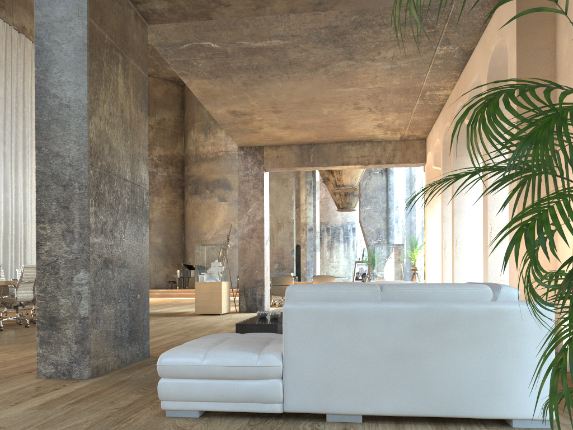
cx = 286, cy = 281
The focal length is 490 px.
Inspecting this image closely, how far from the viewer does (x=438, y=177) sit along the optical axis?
1091 centimetres

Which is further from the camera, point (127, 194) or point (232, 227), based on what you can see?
point (232, 227)

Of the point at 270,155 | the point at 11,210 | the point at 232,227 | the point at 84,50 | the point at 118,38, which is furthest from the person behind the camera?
the point at 232,227

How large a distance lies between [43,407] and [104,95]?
249 cm

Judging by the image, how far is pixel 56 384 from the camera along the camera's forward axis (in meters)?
3.55

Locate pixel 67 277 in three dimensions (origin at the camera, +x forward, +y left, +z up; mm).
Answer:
(3761, 1675, 27)

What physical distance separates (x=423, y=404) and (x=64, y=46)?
11.9 ft

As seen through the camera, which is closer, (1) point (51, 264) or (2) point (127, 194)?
(1) point (51, 264)

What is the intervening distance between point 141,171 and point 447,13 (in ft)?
13.2

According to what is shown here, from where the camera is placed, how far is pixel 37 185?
12.4 ft

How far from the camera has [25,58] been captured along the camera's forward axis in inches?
625

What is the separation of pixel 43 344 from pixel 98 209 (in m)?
1.13

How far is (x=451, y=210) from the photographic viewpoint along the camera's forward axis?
26.9ft

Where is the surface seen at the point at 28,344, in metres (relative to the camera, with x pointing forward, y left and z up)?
(5.82, 3.05, -0.75)

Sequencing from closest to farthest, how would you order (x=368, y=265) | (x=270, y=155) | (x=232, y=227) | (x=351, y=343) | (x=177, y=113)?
(x=351, y=343) < (x=270, y=155) < (x=368, y=265) < (x=232, y=227) < (x=177, y=113)

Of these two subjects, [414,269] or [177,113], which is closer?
[414,269]

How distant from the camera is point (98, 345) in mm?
3865

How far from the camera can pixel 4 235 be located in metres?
15.0

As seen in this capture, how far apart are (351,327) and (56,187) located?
2.62 meters

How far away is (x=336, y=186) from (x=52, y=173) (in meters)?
12.6

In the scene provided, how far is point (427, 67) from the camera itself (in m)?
7.21

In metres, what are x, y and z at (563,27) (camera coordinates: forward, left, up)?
(4.77, -2.69, 2.47)

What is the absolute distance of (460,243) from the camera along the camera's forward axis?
8052 millimetres
